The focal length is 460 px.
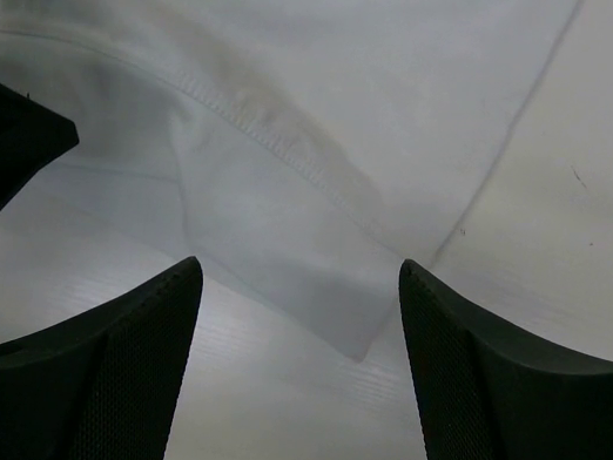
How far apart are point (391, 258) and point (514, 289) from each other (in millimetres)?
73

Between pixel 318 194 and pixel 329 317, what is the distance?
71 millimetres

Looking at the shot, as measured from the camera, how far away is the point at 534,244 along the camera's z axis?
10.23 inches

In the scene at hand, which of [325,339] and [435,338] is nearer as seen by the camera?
[435,338]

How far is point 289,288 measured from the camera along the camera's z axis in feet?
0.88

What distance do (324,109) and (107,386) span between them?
0.20m

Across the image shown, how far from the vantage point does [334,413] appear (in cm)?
27.4

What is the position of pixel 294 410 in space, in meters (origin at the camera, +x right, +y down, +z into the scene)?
(-0.007, 0.106, 0.274)

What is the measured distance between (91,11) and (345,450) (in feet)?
0.96

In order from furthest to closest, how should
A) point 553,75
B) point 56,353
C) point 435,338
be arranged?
point 553,75, point 435,338, point 56,353

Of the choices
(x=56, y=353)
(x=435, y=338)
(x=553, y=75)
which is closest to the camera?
(x=56, y=353)

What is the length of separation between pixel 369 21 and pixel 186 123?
117 millimetres

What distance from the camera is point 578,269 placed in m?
0.26

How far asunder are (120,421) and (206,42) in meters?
0.22

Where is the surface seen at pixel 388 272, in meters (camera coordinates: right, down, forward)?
(0.047, 0.024, 0.264)

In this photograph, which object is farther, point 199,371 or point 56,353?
point 199,371

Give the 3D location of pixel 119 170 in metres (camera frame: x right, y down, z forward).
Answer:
(-0.107, -0.034, 0.263)

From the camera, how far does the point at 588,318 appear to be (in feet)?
0.86

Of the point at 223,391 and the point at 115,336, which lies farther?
the point at 223,391

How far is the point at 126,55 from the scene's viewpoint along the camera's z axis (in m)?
0.26

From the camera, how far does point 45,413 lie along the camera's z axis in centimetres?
6.6

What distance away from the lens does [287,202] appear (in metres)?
0.26

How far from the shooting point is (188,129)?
0.851 ft
